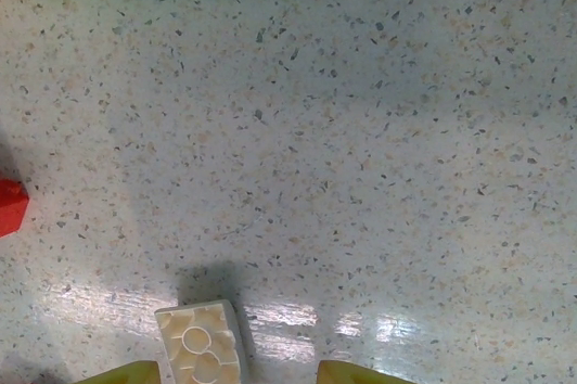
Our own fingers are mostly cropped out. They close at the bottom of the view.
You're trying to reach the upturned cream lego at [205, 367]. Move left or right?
Left
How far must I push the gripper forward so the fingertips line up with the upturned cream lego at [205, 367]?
0.076 m
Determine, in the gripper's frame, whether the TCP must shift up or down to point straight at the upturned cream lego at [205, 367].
Down
